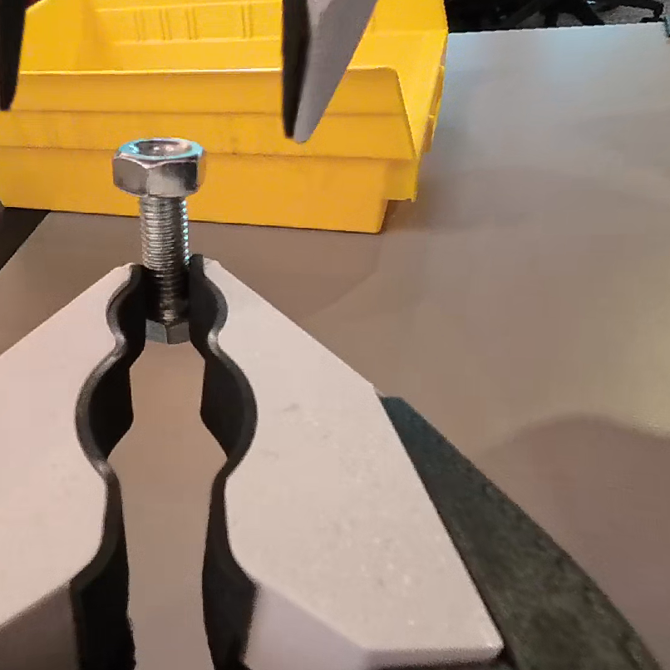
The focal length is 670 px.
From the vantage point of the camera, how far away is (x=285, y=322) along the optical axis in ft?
0.368

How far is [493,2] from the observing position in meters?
2.646

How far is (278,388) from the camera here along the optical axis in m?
0.097

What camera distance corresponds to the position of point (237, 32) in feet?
1.728

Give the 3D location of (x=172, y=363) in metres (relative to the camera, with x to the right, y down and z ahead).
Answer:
(-0.084, 0.014, 0.323)

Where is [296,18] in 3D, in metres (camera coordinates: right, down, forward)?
(-0.008, -0.050, 0.108)

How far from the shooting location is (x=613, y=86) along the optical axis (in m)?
0.560

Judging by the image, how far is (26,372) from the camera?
91 mm

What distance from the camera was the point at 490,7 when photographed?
2633 millimetres

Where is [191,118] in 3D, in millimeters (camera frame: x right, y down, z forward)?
(-84, -121, 365)

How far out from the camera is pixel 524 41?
25.07 inches

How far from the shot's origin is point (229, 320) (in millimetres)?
111
